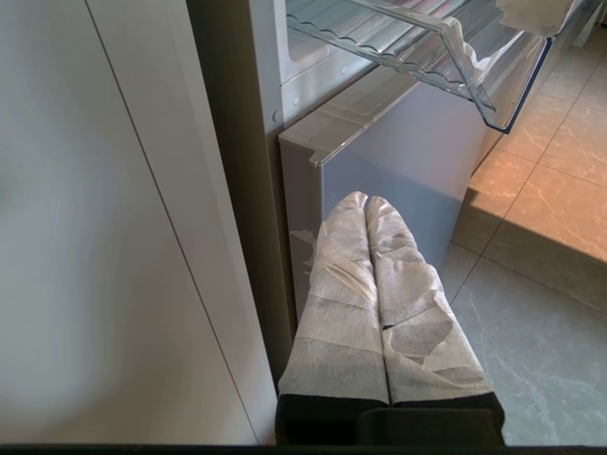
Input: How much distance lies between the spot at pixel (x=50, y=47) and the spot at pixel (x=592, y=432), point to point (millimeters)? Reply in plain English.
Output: The actual distance between the spot at pixel (x=50, y=47) and the spot at pixel (x=592, y=432) is close to 1251 mm.
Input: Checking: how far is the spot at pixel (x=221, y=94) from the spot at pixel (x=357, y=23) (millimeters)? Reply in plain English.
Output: Measured point to point, the spot at pixel (x=221, y=94) and the spot at pixel (x=357, y=23) are 183 mm apart.
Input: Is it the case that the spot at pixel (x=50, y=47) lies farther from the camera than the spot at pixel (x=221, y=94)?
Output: nope
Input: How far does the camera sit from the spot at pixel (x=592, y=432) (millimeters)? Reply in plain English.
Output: From the viewpoint of this photo, the spot at pixel (x=592, y=432) is 950 mm away.
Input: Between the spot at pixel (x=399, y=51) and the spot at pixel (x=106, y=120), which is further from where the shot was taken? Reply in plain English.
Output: As for the spot at pixel (x=106, y=120) and the spot at pixel (x=399, y=51), the farther away is the spot at pixel (x=399, y=51).
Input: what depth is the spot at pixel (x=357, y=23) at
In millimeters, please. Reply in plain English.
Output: The spot at pixel (x=357, y=23) appears at a camera distance of 445 mm.
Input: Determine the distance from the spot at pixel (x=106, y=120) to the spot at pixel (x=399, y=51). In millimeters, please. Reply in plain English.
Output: From the spot at pixel (x=106, y=120) to the spot at pixel (x=399, y=51) it is 271 mm.
